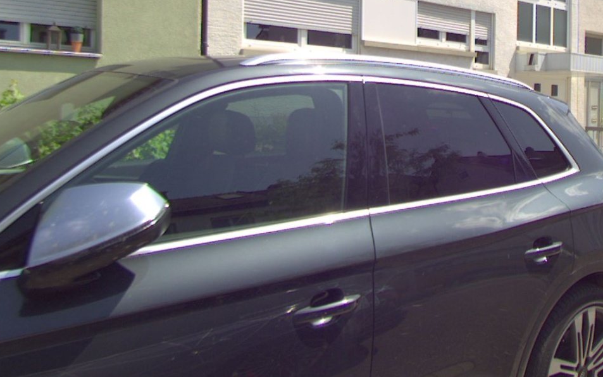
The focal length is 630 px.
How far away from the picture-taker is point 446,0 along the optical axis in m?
12.6

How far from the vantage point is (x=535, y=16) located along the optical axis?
16019 millimetres

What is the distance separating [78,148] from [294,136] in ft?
1.99

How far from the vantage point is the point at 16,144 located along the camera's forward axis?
1838mm

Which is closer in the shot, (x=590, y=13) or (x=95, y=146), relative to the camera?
(x=95, y=146)

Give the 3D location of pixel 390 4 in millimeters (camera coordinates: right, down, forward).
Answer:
(1719, -3432, 11858)

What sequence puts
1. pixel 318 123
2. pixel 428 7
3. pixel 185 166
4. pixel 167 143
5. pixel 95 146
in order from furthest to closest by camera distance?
pixel 428 7
pixel 185 166
pixel 167 143
pixel 318 123
pixel 95 146

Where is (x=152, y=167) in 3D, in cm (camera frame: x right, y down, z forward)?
(-71, -10, 323)

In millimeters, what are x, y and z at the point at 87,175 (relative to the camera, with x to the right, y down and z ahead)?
(-987, -71, 3144)

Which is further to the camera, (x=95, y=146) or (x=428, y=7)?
(x=428, y=7)

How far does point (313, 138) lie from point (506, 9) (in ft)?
42.8

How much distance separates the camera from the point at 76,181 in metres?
3.08

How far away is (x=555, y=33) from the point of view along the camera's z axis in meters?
15.6

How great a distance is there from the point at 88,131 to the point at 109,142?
6 centimetres

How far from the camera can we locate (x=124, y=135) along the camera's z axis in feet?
5.49

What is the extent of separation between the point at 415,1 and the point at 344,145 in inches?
370

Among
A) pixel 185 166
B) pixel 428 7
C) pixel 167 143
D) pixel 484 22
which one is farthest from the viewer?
pixel 484 22

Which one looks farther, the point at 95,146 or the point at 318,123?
the point at 318,123

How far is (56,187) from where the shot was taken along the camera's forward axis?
299 cm

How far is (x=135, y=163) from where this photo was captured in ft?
10.7

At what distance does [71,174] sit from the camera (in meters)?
3.12

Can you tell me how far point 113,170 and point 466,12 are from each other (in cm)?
1147

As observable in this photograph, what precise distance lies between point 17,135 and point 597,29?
17.1 meters
